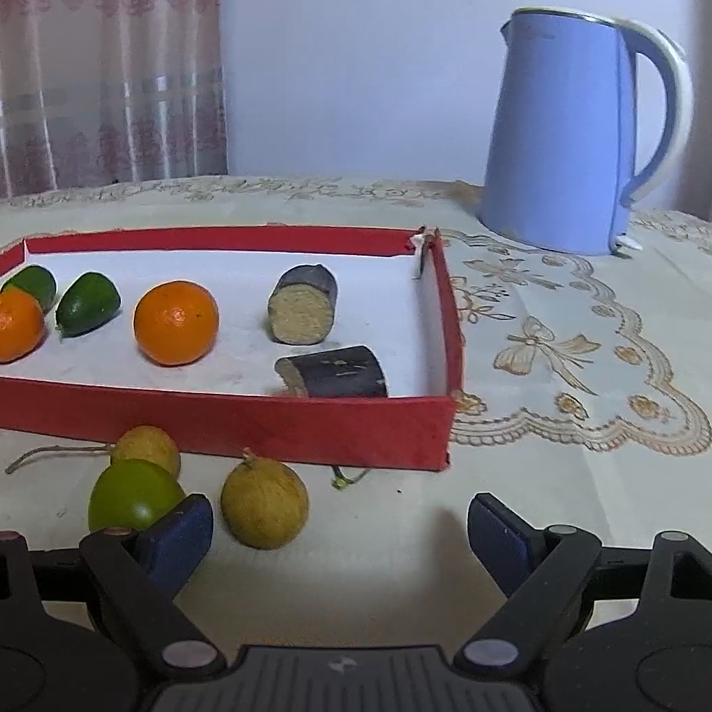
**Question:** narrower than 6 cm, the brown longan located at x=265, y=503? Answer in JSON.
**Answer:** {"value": true}

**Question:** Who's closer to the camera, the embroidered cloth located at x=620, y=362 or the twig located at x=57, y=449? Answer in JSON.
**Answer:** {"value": "twig"}

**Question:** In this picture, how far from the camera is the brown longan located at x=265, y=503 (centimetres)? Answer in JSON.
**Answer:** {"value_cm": 15.4}

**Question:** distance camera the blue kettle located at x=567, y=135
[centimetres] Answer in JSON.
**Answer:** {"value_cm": 38.3}

